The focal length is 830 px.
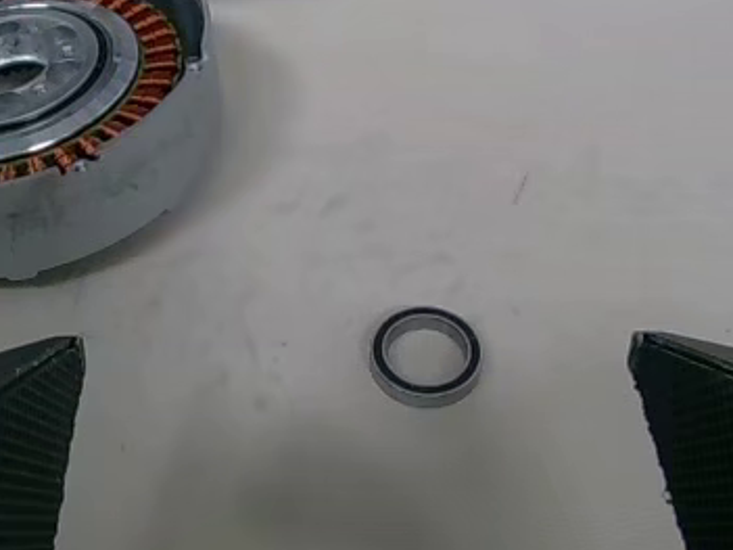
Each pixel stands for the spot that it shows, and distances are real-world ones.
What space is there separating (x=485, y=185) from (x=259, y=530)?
8.9cm

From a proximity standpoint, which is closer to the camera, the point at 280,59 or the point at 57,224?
the point at 57,224

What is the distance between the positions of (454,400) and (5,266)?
0.089m

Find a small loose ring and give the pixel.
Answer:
(422, 356)

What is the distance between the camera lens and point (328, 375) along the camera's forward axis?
0.499ft

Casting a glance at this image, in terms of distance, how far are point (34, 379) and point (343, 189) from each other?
0.358 feet

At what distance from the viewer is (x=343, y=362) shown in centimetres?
15.4

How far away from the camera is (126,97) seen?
6.69 inches

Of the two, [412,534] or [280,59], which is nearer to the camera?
[412,534]

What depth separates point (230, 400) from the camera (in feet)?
0.487

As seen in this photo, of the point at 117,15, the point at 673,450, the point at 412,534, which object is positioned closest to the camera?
the point at 673,450

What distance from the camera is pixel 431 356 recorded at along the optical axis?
155 millimetres

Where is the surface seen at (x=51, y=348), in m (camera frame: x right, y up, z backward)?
(-0.035, -0.008, -0.090)

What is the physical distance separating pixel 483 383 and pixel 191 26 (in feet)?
0.338

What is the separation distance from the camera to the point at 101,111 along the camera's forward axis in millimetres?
164

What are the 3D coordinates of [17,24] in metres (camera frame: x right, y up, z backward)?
(-0.081, 0.058, -0.184)

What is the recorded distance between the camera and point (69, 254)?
0.519 ft

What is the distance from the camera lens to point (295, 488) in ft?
0.453
